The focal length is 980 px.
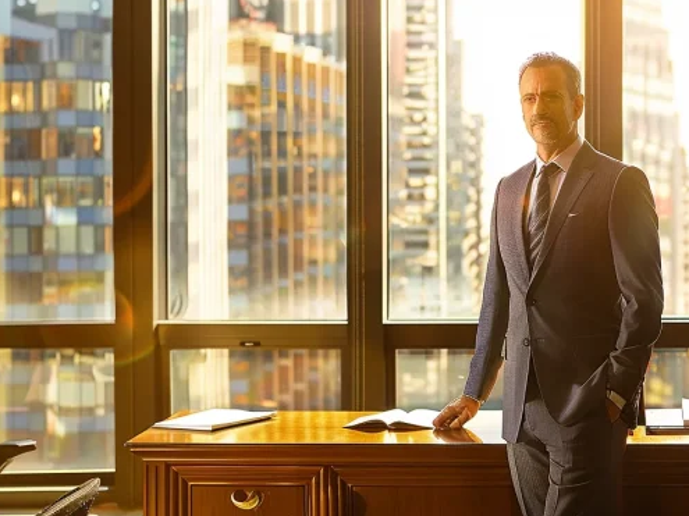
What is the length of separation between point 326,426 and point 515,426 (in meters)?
0.67

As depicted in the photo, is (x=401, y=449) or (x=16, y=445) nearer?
(x=401, y=449)

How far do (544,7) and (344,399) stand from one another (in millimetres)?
1759

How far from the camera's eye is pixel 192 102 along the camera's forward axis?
4.02m

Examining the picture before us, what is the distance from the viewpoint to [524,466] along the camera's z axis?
2475 mm

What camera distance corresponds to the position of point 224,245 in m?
4.02

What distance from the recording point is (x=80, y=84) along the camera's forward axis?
403 centimetres

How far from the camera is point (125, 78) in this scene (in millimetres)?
3953

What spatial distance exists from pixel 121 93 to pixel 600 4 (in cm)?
191

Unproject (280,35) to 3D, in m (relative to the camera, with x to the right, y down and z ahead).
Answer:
(-0.25, -0.89, 3.98)

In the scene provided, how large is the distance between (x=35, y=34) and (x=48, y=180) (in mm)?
589

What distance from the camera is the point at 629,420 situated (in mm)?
2339

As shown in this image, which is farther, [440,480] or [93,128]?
[93,128]

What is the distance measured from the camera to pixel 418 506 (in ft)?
8.75

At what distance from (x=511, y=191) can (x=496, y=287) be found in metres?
0.26

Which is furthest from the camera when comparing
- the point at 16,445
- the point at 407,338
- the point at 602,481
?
the point at 407,338

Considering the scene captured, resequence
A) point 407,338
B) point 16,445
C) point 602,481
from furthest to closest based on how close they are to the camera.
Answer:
1. point 407,338
2. point 16,445
3. point 602,481

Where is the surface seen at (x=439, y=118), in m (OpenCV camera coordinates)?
(0.38, -0.55, 3.90)

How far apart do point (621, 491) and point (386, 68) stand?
80.6 inches

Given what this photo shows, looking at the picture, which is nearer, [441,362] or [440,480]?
[440,480]

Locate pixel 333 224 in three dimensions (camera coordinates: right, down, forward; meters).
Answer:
(-0.04, -0.13, 3.96)

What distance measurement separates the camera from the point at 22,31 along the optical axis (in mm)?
4075

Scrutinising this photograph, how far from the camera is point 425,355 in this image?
394 centimetres
